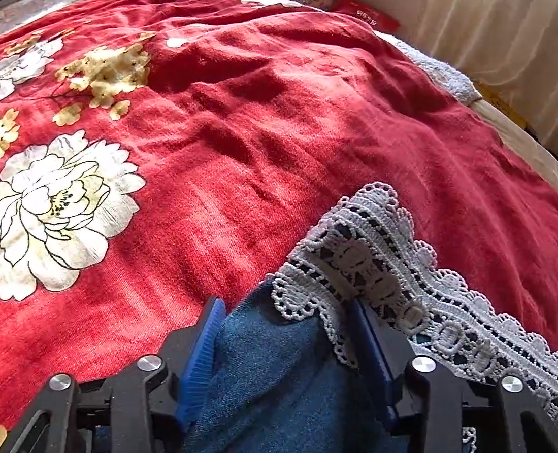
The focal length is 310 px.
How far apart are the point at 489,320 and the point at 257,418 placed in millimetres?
100

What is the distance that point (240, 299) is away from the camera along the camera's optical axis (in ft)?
0.388

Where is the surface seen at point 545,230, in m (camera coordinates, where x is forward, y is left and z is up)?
(0.168, -0.196, -0.002)

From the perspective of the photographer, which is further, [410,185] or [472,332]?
[410,185]

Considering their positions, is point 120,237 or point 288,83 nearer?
point 120,237

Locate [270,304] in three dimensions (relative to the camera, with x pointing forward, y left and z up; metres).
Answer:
(0.107, 0.003, -0.027)

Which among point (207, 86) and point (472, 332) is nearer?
point (472, 332)

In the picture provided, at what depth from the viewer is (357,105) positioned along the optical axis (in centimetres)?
17.5

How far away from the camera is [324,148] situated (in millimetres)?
154

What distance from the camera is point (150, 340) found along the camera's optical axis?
10.6 cm

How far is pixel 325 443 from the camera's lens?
0.264ft

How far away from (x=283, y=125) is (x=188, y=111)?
0.201 feet

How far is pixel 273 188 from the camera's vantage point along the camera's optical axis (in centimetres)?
14.6

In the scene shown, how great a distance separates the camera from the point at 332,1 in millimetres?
1163

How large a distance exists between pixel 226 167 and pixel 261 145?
0.070ft

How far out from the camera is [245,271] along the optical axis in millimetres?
124

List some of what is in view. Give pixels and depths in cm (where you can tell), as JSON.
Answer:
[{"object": "red bedspread", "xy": [335, 119], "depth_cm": 16.5}, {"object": "pants", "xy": [285, 438], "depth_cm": 8.0}, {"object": "window curtain", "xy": [554, 8]}]

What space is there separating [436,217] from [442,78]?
0.661 ft
